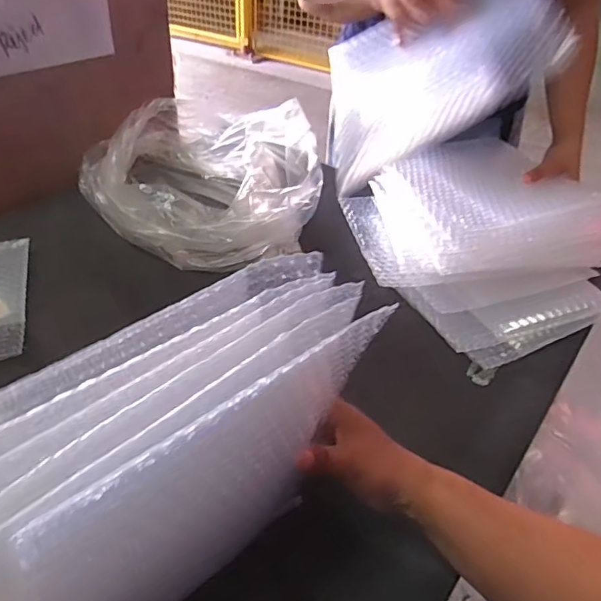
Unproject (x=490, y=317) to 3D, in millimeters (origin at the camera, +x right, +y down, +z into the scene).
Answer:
(233, 18, 660)

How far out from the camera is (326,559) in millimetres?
432

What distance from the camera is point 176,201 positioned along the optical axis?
0.725 m

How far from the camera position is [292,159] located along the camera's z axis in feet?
2.451

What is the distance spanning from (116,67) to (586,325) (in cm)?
82.6

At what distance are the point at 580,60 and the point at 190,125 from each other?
66.0cm

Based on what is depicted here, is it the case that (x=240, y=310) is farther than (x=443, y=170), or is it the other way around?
(x=443, y=170)

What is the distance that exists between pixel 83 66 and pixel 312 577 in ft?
2.657

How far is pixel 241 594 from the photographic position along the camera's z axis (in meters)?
0.403

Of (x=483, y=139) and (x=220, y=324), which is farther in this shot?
(x=483, y=139)

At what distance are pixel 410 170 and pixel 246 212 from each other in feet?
0.837

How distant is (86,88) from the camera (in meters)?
0.830

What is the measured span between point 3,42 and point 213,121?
390 millimetres

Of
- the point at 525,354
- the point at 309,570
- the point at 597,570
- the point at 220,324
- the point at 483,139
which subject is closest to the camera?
the point at 220,324

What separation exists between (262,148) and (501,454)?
1.868 feet

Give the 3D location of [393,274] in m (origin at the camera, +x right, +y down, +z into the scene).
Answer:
(0.123, -0.037, 0.699)

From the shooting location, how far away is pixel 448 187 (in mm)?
735

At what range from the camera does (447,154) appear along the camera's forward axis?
825 mm

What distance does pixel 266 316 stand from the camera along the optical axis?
29.9 cm

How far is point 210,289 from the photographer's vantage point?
1.044 feet

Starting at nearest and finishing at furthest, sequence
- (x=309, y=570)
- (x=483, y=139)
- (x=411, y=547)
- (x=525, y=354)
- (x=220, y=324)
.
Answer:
(x=220, y=324) < (x=309, y=570) < (x=411, y=547) < (x=525, y=354) < (x=483, y=139)

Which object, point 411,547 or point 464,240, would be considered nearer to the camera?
point 411,547

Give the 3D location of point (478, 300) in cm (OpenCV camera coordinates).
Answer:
(22.3, -0.3, 66.9)
